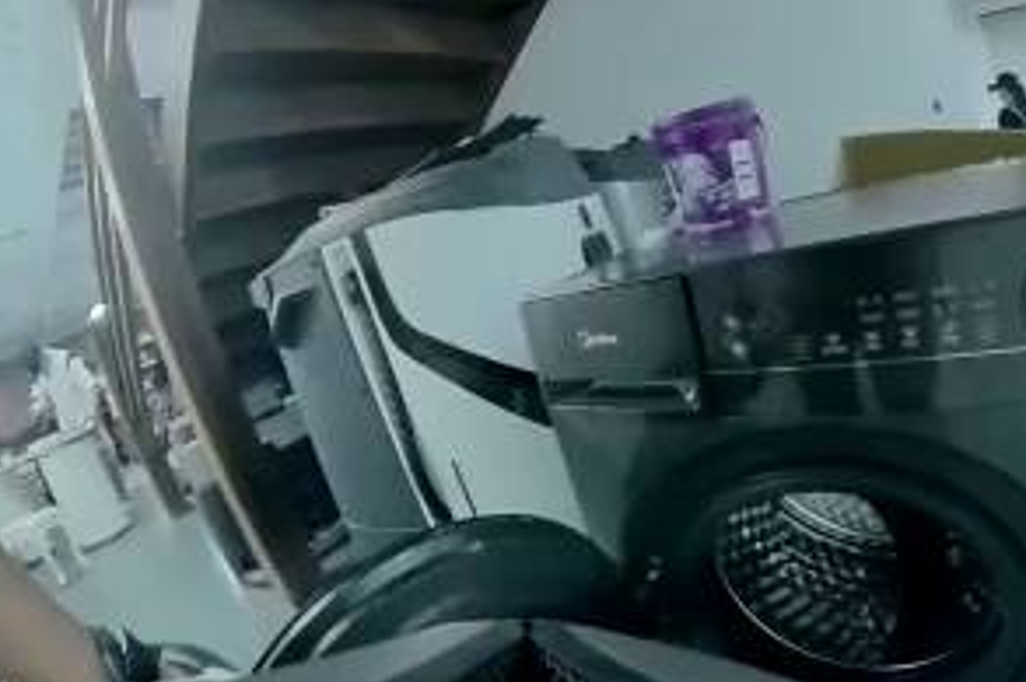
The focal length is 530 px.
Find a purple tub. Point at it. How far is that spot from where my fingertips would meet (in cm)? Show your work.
Where the fingertips would meet: pixel (505, 612), depth: about 10.7 cm
Purple tub: pixel (705, 166), depth: about 70.3 cm
Forward = object depth - fingertip depth = 70.3 - 10.7 = 59.6 cm
Right of the fingertips: about 24.3 cm
Down from the fingertips: about -33.3 cm
Total distance = sqrt(forward^2 + right^2 + down^2) = sqrt(59.6^2 + 24.3^2 + (-33.3)^2) = 72.5 cm
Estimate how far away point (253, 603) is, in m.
1.829
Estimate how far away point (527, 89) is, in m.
1.909
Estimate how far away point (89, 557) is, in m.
2.744
